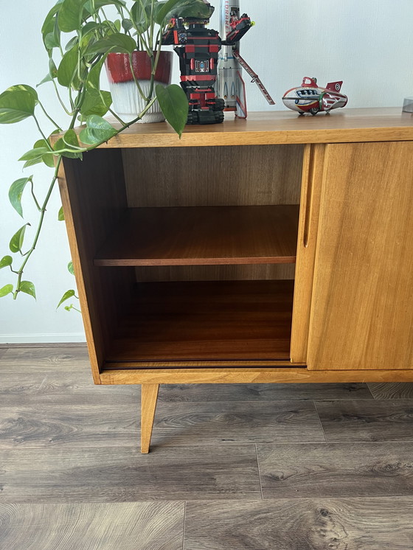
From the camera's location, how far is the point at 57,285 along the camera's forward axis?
4.52ft

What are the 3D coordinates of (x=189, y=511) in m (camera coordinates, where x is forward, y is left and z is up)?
(0.86, 0.04, -0.49)

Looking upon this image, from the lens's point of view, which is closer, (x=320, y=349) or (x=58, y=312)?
(x=320, y=349)

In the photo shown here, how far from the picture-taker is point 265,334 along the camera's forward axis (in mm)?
970

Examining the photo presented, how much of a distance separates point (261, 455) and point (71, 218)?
2.26ft

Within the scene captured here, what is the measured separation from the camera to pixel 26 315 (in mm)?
1421

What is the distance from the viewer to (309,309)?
0.83 metres

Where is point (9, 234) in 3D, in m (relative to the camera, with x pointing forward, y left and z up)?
(1.31, 0.62, 0.13)

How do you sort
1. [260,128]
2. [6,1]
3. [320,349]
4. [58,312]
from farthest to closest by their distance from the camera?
[58,312] > [6,1] > [320,349] > [260,128]

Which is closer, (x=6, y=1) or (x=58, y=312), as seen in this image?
(x=6, y=1)

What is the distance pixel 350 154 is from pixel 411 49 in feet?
1.96

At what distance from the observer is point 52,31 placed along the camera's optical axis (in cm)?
69

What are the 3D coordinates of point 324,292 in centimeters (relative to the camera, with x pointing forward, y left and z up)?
(80, -23, -3)

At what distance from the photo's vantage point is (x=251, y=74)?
884 millimetres

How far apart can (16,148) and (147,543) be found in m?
1.06

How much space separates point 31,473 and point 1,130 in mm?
910

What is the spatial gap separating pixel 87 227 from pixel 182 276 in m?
0.44

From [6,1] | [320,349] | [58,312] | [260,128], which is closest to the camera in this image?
[260,128]

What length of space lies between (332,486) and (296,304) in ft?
1.37

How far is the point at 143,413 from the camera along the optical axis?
0.97m

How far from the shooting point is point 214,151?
1081 mm

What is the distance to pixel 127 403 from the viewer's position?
1.17 m

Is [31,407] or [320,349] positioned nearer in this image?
[320,349]
